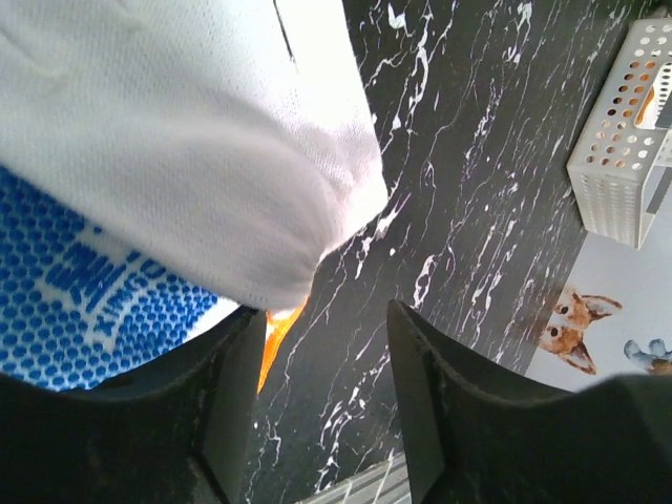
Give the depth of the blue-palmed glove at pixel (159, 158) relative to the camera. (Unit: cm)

From the viewpoint of this photo, the blue-palmed glove at pixel (159, 158) is 10.9 cm away.

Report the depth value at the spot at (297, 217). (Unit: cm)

The distance from the camera to the spot at (297, 217) is 13.9 cm.

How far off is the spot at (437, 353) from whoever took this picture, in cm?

Measured from the camera, the spot at (437, 353) is 9.2 cm away.

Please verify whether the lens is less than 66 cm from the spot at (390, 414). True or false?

true

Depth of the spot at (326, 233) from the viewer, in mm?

The camera sees the spot at (326, 233) at a depth of 150 mm.

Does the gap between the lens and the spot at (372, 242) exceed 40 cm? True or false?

false

